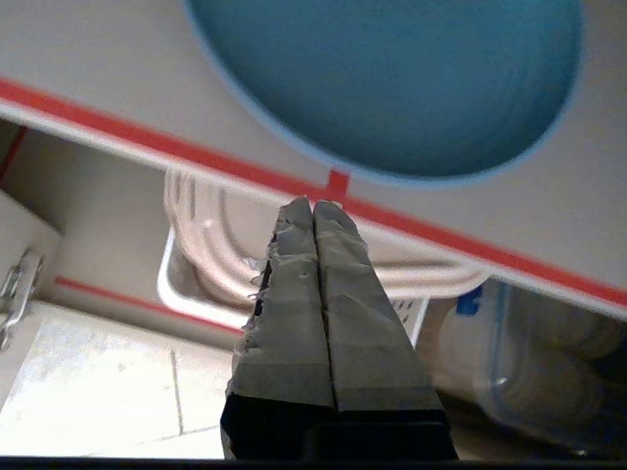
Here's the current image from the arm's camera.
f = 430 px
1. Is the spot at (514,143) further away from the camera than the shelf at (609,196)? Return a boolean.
False
